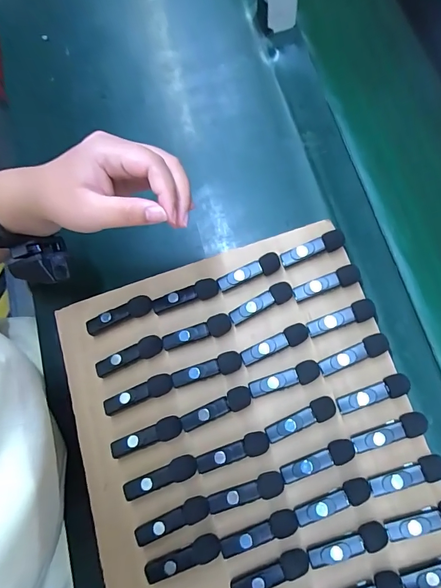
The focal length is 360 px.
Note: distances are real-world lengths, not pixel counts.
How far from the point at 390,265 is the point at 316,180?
0.134m

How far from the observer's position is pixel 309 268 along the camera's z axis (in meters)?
0.359

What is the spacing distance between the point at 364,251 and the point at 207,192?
20.0cm

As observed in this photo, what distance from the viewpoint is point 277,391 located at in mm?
326

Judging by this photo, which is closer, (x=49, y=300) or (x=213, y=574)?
(x=213, y=574)

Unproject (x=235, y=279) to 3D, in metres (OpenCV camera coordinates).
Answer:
(0.016, -0.014, 0.351)

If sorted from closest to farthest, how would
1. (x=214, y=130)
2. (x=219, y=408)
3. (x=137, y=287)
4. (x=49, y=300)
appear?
(x=219, y=408), (x=137, y=287), (x=49, y=300), (x=214, y=130)

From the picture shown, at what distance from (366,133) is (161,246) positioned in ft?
0.978

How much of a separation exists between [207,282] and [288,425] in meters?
0.152

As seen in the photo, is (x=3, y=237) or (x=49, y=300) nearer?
(x=3, y=237)

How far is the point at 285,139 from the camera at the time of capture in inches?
17.89

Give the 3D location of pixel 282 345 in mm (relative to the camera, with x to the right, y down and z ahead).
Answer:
(58, 47, 328)

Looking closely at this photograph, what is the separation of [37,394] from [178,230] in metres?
0.221

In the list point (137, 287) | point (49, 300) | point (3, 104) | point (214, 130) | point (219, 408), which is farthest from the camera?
point (3, 104)

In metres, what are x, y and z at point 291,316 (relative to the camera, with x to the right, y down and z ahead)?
(0.071, 0.022, 0.348)

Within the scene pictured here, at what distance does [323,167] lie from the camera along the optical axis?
0.431 metres

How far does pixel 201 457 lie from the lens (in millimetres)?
318

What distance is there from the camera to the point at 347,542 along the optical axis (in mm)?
274

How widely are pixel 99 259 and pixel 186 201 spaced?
18.0cm

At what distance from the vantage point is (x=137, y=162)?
26.7cm

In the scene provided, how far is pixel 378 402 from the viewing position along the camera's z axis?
30.0cm

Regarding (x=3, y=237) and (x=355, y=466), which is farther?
(x=3, y=237)

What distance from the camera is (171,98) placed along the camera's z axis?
0.496 meters
